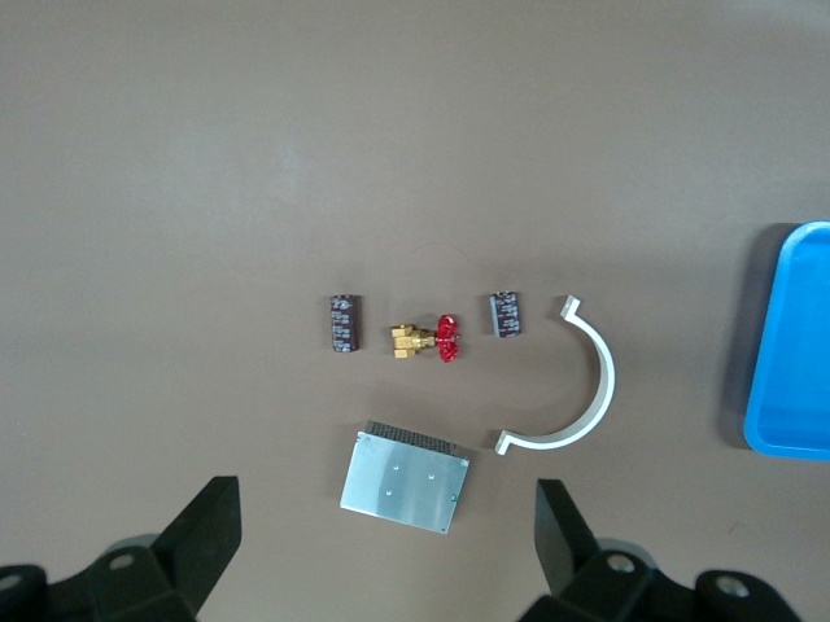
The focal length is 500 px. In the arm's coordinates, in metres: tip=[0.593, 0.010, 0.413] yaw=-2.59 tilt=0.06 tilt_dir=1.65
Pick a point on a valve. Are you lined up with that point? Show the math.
Valve: pixel (410, 340)
Spot straight below the gripper: (420, 319)
Error right in the image ≈ -0.010 m
Error up in the image ≈ -0.018 m
Image right, in the arm's axes = (cos(yaw), sin(yaw)) = (cos(-2.59), sin(-2.59)) = (-0.852, -0.524)
Image up, in the arm's axes = (-sin(yaw), cos(yaw)) = (0.524, -0.852)
Move = error right × image right + error up × image up = -0.010 × (-0.852, -0.524) + (-0.018) × (0.524, -0.852) = (-0.001, 0.021) m
New position = tip + move = (0.593, 0.010) + (-0.001, 0.021) = (0.592, 0.031) m
Distance to move = √((-0.001)² + 0.021²) = 0.021 m
Lined up (within 0.02 m)? 0.021 ≥ 0.02, so no
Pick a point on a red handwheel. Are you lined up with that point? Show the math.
Red handwheel: pixel (448, 336)
Spot straight below the gripper: (420, 319)
Error right in the image ≈ 0.030 m
Error up in the image ≈ -0.012 m
Image right, in the arm's axes = (cos(yaw), sin(yaw)) = (cos(-2.59), sin(-2.59)) = (-0.852, -0.524)
Image up, in the arm's axes = (-sin(yaw), cos(yaw)) = (0.524, -0.852)
Move = error right × image right + error up × image up = 0.030 × (-0.852, -0.524) + (-0.012) × (0.524, -0.852) = (-0.032, -0.005) m
New position = tip + move = (0.593, 0.010) + (-0.032, -0.005) = (0.561, 0.005) m
Distance to move = √((-0.032)² + (-0.005)²) = 0.032 m
Lined up (within 0.02 m)? 0.032 ≥ 0.02, so no
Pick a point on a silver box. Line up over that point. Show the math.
Silver box: pixel (405, 478)
Spot straight below the gripper: (420, 319)
Error right in the image ≈ -0.020 m
Error up in the image ≈ -0.179 m
Image right, in the arm's axes = (cos(yaw), sin(yaw)) = (cos(-2.59), sin(-2.59)) = (-0.852, -0.524)
Image up, in the arm's axes = (-sin(yaw), cos(yaw)) = (0.524, -0.852)
Move = error right × image right + error up × image up = -0.020 × (-0.852, -0.524) + (-0.179) × (0.524, -0.852) = (-0.077, 0.163) m
New position = tip + move = (0.593, 0.010) + (-0.077, 0.163) = (0.516, 0.173) m
Distance to move = √((-0.077)² + 0.163²) = 0.180 m
Lined up to begin with (within 0.02 m)? 0.180 ≥ 0.02, so no
